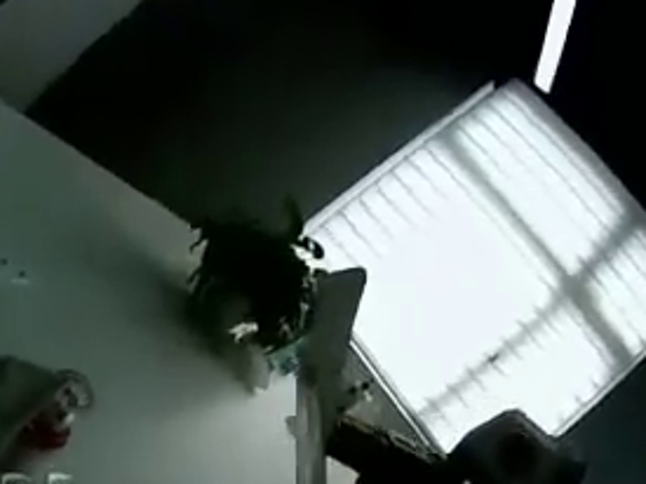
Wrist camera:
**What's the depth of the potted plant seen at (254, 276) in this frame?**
The potted plant seen at (254, 276) sits about 114.5 centimetres away.

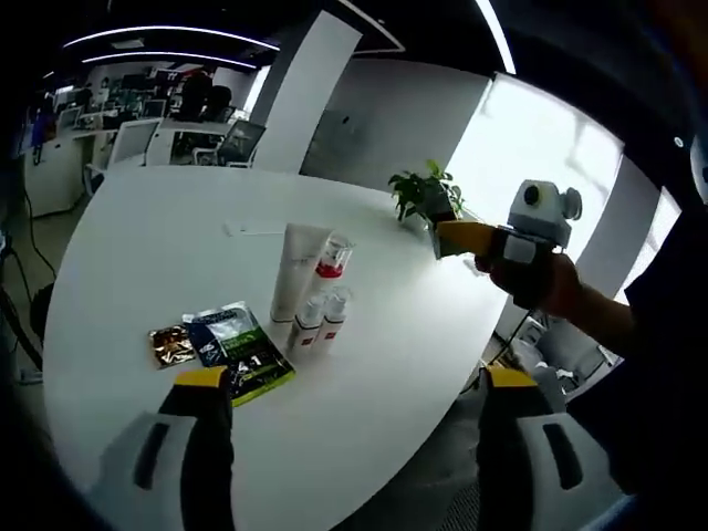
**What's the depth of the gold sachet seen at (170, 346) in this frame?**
The gold sachet seen at (170, 346) sits about 22.8 centimetres away.

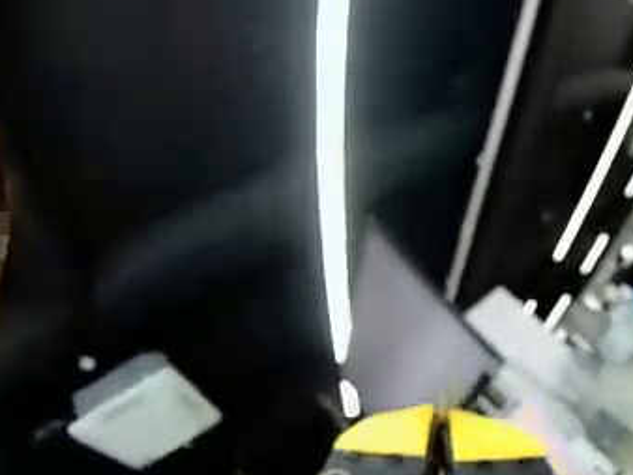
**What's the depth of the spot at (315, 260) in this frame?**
The spot at (315, 260) sits about 295.1 centimetres away.

